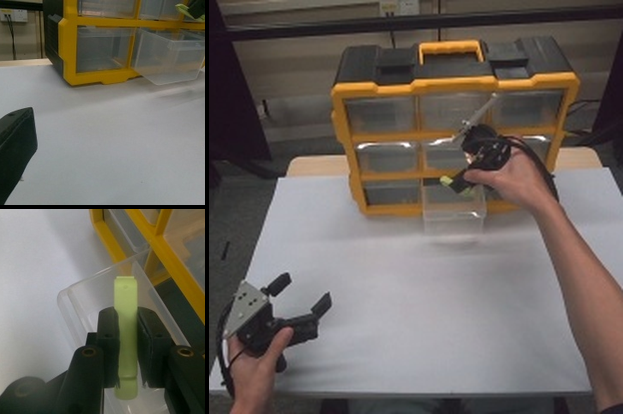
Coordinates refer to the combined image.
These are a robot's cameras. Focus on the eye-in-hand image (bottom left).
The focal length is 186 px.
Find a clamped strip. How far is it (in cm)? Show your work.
Location: (126, 333)
Opposite edges: (125, 275), (126, 399)
Size in the image = sqrt((126 - 125)**2 + (399 - 275)**2) = 124 px
Actual size ~ 6.5 cm
Distance = focal length * actual size / size in the image = 186 * 6.5 / 124 = 9.8 cm
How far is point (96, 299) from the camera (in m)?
0.162
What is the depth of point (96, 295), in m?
0.163
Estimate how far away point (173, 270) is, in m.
0.146
